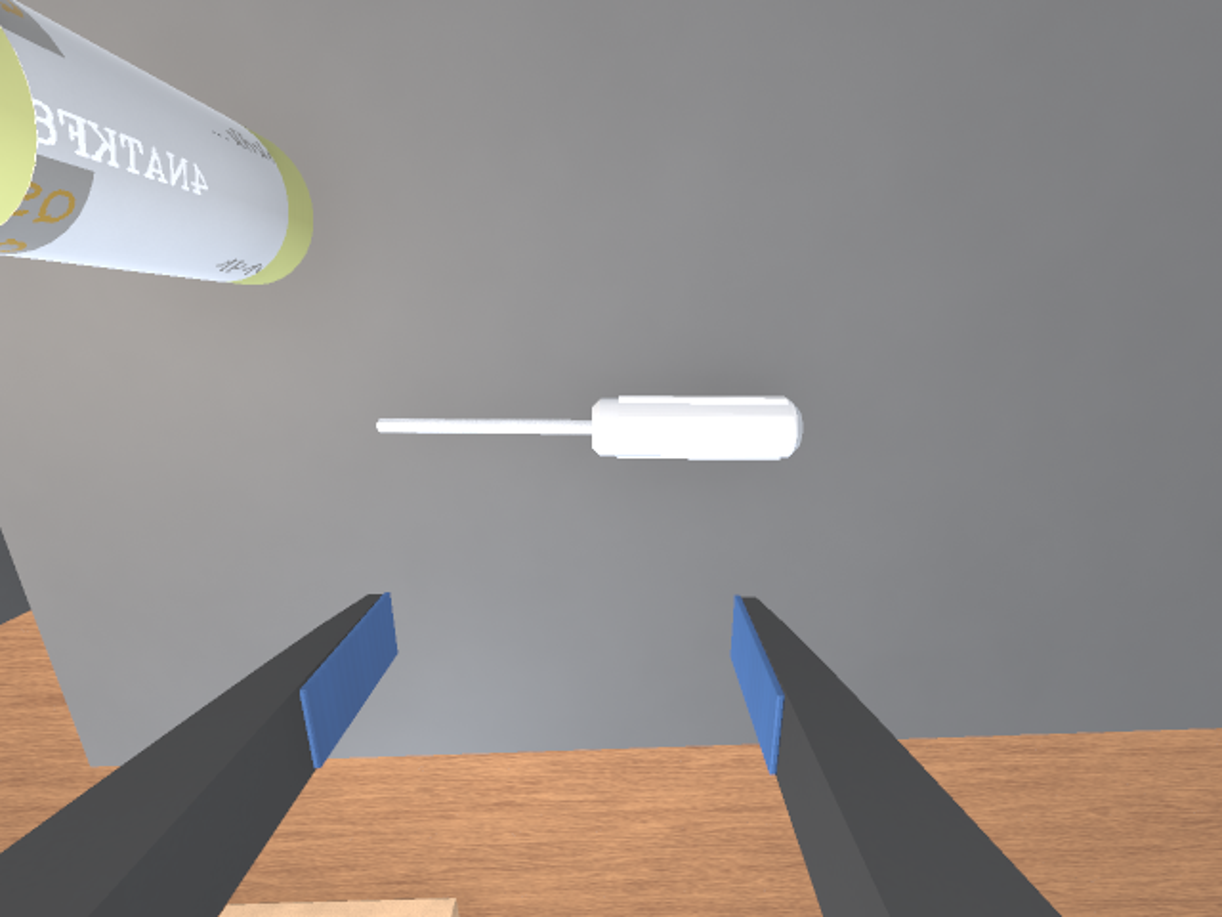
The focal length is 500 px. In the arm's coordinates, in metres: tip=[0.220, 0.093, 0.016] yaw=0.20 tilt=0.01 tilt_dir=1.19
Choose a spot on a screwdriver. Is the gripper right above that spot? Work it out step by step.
Screwdriver: pixel (653, 426)
Going straight down, the gripper lands at: (584, 505)
Gap right in the picture ≈ 0.028 m
Gap up in the picture ≈ 0.038 m
Picture right, in the arm's axes = (cos(yaw), sin(yaw)) = (cos(0.20), sin(0.20)) = (0.980, 0.199)
Picture up, in the arm's axes = (-sin(yaw), cos(yaw)) = (-0.199, 0.980)
Move = gap right · picture right + gap up · picture up = 0.028 · (0.980, 0.199) + 0.038 · (-0.199, 0.980) = (0.020, 0.043) m
New position = tip + move = (0.220, 0.093) + (0.020, 0.043) = (0.240, 0.136) m
Distance to move = √(0.020² + 0.043²) = 0.047 m
Lined up (within 0.02 m)? 0.047 ≥ 0.02, so no
